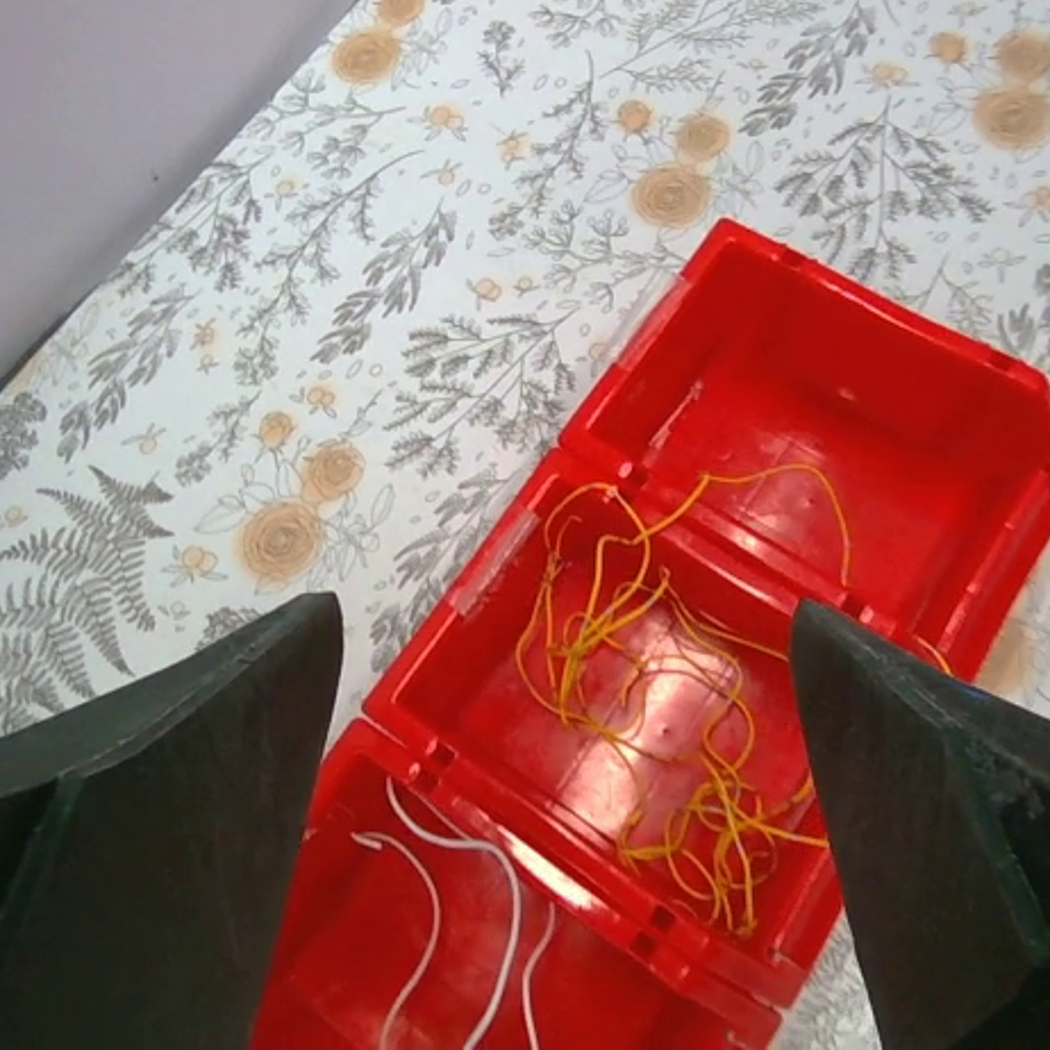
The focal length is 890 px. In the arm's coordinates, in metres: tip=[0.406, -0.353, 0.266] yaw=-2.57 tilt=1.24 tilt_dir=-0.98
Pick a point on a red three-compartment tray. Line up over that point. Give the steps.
Red three-compartment tray: at (467, 907)
Where the gripper would land: (612, 759)
Error right in the image ≈ -0.058 m
Error up in the image ≈ -0.058 m
Image right, in the arm's axes = (cos(yaw), sin(yaw)) = (cos(-2.57), sin(-2.57)) = (-0.841, -0.541)
Image up, in the arm's axes = (-sin(yaw), cos(yaw)) = (0.541, -0.841)
Move = error right * image right + error up * image up = -0.058 * (-0.841, -0.541) + (-0.058) * (0.541, -0.841) = (0.017, 0.080) m
Goal = tip + move = (0.406, -0.353) + (0.017, 0.080) = (0.423, -0.273) m
Distance to move = sqrt(0.017^2 + 0.080^2) = 0.082 m
Lined up before moving (within 0.02 m)? 0.082 >= 0.02, so no
